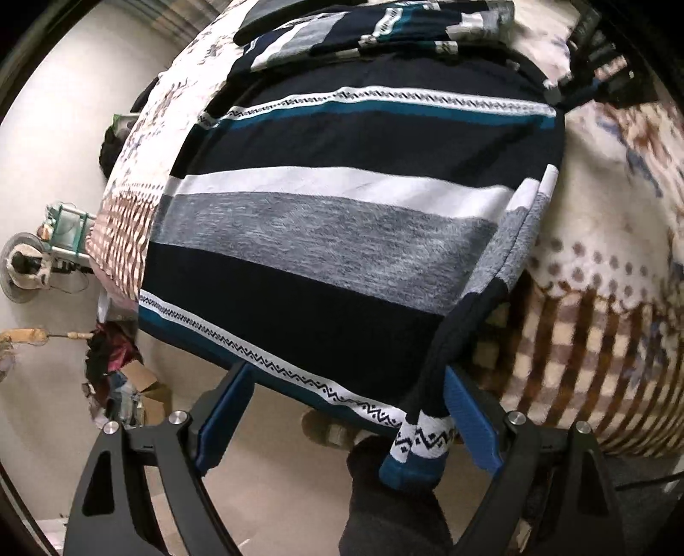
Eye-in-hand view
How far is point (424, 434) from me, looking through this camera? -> 0.114 m.
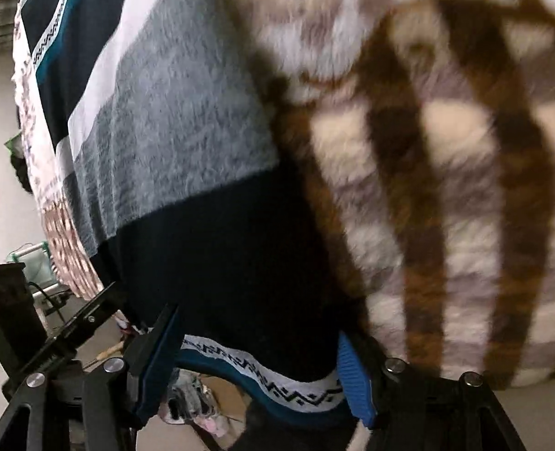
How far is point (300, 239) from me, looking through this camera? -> 0.098 m.
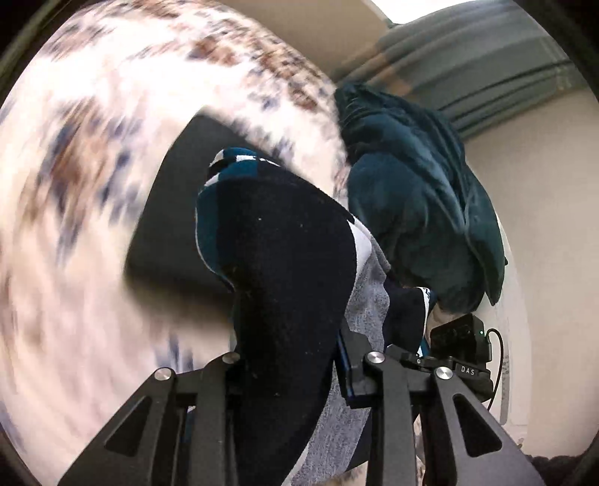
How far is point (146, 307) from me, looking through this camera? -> 0.198 m.
